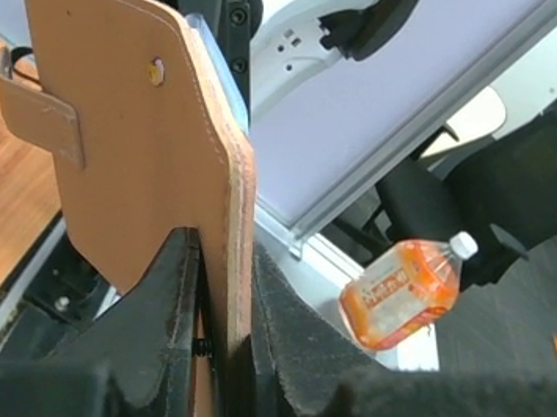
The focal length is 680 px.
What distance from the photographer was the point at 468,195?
265.2cm

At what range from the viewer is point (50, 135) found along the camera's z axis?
198 millimetres

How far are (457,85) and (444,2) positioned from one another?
0.107 meters

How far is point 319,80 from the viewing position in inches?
35.11

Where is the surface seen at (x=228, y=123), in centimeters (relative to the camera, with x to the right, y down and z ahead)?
(-0.9, -1.5, 11.5)

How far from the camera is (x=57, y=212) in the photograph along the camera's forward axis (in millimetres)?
709

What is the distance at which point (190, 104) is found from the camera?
0.127 meters

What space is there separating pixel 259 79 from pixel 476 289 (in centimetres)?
315.7

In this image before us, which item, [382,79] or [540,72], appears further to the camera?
[540,72]

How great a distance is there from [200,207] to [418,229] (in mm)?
2258

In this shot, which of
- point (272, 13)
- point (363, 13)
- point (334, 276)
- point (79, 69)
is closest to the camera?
point (79, 69)

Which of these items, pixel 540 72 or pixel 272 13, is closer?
pixel 272 13

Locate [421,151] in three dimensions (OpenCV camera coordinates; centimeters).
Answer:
(56.8, -23.4, 276.2)

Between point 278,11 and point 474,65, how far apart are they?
1.610ft

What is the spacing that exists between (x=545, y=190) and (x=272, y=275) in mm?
2566

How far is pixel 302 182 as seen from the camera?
979 mm

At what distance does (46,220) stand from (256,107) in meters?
0.260

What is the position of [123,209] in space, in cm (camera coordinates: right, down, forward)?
(-4.2, 0.0, 18.2)

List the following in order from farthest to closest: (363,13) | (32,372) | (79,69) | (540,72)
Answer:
1. (540,72)
2. (363,13)
3. (79,69)
4. (32,372)

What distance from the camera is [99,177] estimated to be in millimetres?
187

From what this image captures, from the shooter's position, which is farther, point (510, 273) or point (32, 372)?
point (510, 273)

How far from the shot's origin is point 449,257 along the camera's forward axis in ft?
2.938

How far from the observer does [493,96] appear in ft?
9.275
